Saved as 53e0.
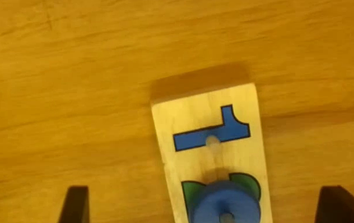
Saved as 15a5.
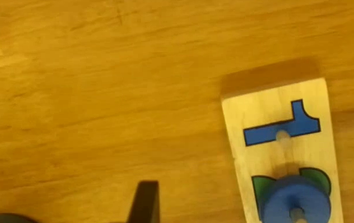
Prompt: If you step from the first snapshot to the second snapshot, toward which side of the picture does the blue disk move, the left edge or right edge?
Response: Right edge.

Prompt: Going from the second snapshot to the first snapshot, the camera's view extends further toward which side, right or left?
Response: Right.

